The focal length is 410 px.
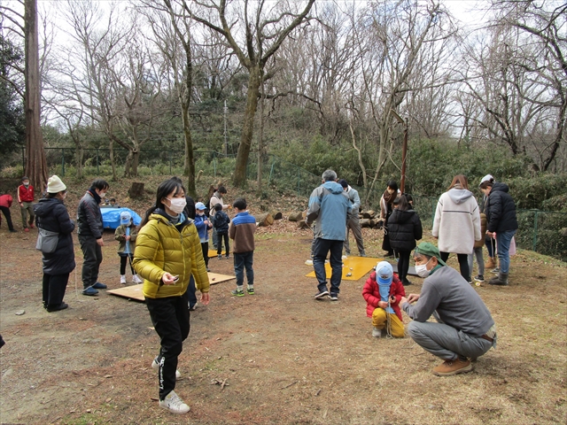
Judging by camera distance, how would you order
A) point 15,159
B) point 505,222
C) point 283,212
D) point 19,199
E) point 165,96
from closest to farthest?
point 505,222
point 19,199
point 283,212
point 15,159
point 165,96

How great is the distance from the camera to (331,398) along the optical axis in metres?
3.41

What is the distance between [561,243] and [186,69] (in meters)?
16.3

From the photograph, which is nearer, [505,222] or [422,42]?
[505,222]

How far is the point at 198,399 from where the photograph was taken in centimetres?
344

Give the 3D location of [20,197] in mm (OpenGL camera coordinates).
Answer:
(-8774, 518, -13727)

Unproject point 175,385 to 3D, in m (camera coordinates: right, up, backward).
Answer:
(-0.96, -1.55, -3.67)

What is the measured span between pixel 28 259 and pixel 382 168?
15.4 metres

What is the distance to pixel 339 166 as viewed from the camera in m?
21.6

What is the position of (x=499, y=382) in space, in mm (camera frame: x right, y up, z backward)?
(1869, -1470, -3561)

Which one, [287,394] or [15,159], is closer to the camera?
[287,394]

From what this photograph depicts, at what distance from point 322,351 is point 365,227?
1021 cm

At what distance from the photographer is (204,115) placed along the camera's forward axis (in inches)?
1203

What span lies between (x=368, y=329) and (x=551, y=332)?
2161 millimetres

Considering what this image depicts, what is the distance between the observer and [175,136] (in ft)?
95.1

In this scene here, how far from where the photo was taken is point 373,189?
63.2 feet

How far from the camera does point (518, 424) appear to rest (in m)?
2.97

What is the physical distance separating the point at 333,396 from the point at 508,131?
18.3 meters

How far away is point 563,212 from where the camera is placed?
39.4ft

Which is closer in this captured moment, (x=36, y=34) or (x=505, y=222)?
(x=505, y=222)

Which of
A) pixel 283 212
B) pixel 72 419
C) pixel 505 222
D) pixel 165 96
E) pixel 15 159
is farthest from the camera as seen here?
pixel 165 96

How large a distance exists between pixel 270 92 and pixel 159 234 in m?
27.0

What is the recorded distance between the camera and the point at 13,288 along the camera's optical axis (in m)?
7.54
